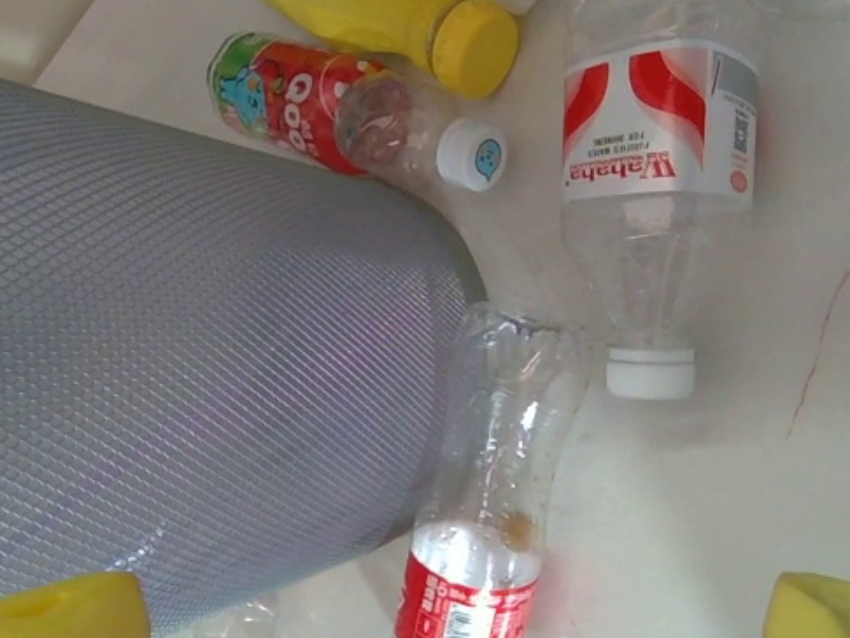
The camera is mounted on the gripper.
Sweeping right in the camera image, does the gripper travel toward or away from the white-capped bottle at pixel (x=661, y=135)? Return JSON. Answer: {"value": "toward"}
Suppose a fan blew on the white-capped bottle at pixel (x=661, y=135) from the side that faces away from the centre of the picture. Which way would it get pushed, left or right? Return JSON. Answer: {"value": "left"}
